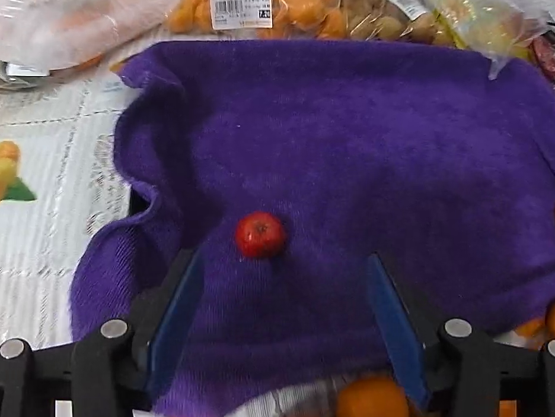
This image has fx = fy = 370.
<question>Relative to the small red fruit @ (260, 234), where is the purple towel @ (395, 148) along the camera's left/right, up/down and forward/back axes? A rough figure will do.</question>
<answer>87 mm to the right, 45 mm up, 68 mm forward</answer>
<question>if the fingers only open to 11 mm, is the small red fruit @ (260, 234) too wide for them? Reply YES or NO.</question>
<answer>YES</answer>
